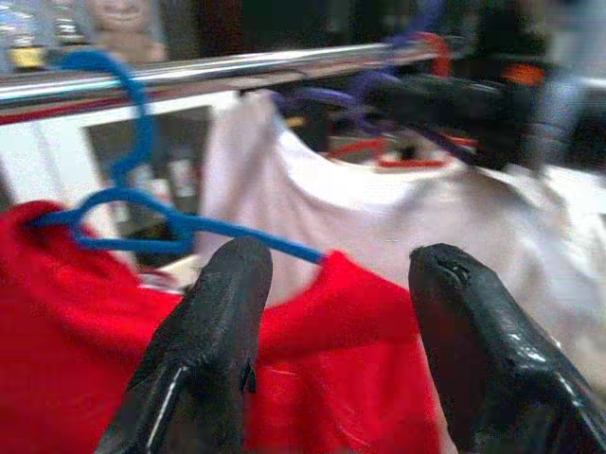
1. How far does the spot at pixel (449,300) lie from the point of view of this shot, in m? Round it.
Approximately 0.08 m
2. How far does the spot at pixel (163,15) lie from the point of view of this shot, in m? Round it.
Approximately 0.93 m
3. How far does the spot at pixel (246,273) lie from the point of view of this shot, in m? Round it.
Approximately 0.08 m
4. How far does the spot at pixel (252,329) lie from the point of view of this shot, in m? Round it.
Approximately 0.08 m
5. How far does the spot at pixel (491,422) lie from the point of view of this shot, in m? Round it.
Approximately 0.06 m
